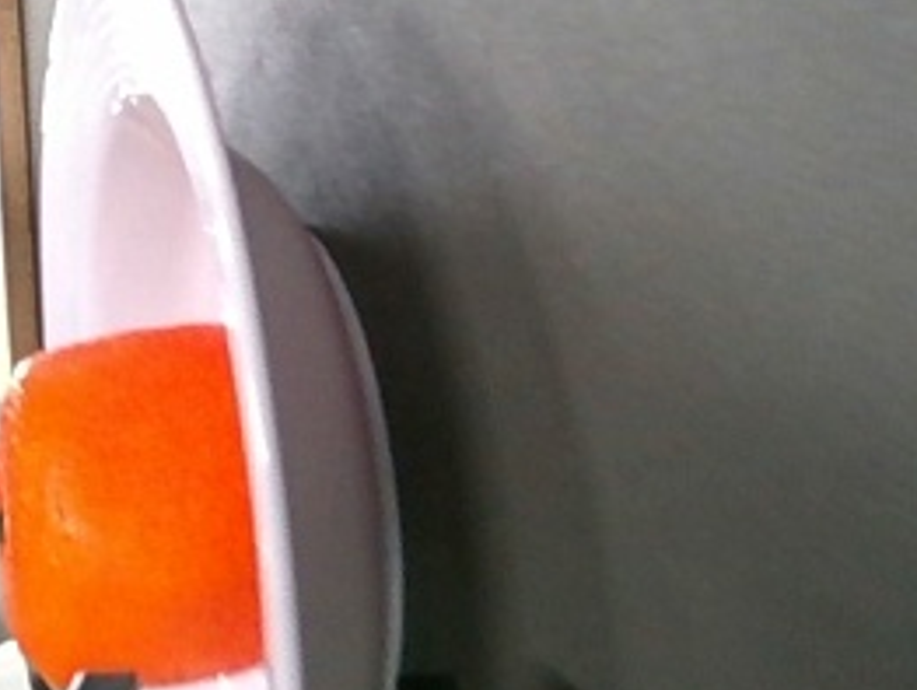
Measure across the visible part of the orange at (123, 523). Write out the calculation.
Physical size ≈ 5.6 cm
Edge pixels: (101, 342), (143, 679)
Size in pixels = √((143 - 101)² + (679 - 342)²) = 340 px
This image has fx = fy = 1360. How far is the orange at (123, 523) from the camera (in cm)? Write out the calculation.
Depth = focal length · physical size / size in pixels = 1360 · 5.6 / 340 = 22.4 cm
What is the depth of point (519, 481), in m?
0.18
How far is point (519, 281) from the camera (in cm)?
17.2
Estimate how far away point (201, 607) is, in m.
0.21
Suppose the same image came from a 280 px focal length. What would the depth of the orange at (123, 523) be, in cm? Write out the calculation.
Depth = focal length · physical size / size in pixels = 280 · 5.6 / 340 = 4.6 cm
